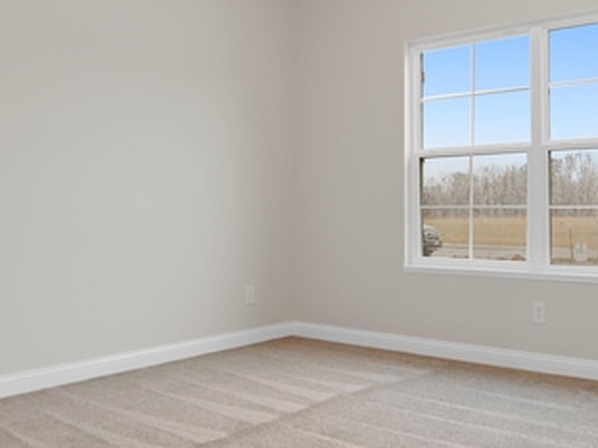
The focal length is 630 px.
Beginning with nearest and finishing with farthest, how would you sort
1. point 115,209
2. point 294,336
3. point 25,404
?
point 25,404, point 115,209, point 294,336

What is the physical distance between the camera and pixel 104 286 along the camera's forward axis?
13.0ft

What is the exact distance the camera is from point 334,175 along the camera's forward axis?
4.76m

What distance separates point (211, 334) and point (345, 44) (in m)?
2.29

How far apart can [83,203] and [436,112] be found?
2.31 meters

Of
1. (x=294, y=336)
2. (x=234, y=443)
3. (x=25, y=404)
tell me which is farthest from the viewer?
(x=294, y=336)

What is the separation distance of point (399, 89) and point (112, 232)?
2091 millimetres

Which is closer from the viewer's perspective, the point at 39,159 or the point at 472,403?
the point at 472,403

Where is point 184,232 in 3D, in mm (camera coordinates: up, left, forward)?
(-58, 726, 4347)

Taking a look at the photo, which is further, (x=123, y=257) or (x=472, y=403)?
(x=123, y=257)

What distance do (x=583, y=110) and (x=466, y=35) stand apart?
3.18 feet

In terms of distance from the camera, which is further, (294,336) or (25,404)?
(294,336)

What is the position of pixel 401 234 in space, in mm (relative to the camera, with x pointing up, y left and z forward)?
(-73, -725, 4358)

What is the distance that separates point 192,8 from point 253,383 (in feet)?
8.18

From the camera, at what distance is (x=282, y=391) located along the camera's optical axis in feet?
11.3

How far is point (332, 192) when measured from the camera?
4.77 m

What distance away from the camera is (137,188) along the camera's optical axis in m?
4.10

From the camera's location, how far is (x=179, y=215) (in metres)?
4.31

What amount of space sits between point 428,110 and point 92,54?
2.13 m

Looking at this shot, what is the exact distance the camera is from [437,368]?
3.79 meters

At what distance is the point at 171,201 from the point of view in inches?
168

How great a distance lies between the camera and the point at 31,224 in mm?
3651

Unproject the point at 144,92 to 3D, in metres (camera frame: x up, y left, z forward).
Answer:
(0.81, 0.93, 4.14)
